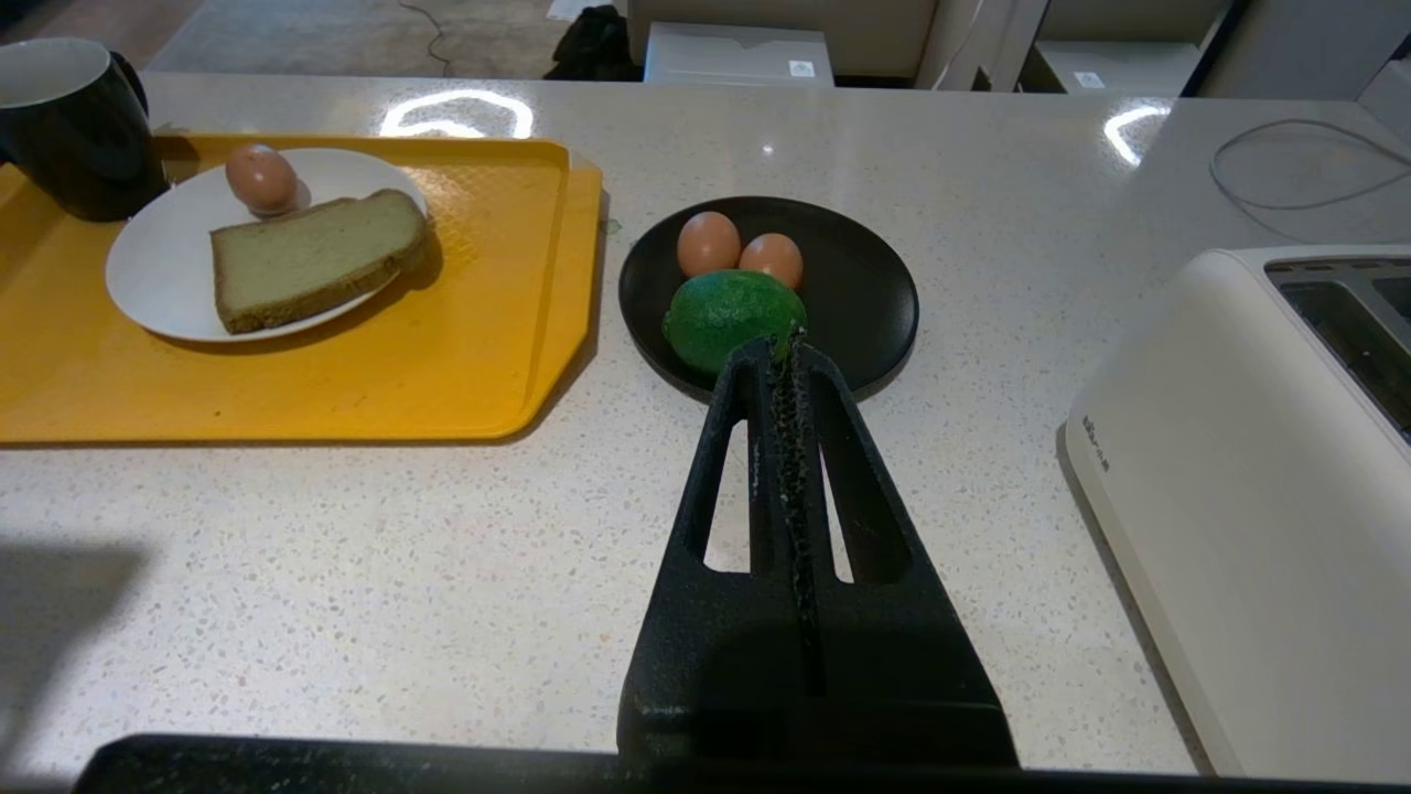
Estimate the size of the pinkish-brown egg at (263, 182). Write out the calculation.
True size ~ 5.1 cm
Edges: (245, 145), (279, 213)
Size in the image = sqrt((279 - 245)**2 + (213 - 145)**2) = 76 px
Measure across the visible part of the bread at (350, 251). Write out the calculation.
True size ~ 13.2 cm
Edges: (215, 286), (426, 233)
Size in the image = sqrt((426 - 215)**2 + (286 - 233)**2) = 218 px
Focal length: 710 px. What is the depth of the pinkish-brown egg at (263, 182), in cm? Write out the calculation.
Distance from the camera = focal length * true size / size in the image = 710 * 5.1 / 76 = 47.6 cm
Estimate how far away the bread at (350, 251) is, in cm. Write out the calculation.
Distance from the camera = focal length * true size / size in the image = 710 * 13.2 / 218 = 43.0 cm
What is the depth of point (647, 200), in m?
0.56
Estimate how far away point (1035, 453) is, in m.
0.43
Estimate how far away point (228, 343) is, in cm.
44.8
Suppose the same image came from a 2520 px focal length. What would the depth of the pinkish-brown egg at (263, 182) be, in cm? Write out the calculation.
Distance from the camera = focal length * true size / size in the image = 2520 * 5.1 / 76 = 169.1 cm
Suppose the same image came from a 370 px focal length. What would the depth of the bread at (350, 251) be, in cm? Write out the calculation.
Distance from the camera = focal length * true size / size in the image = 370 * 13.2 / 218 = 22.4 cm
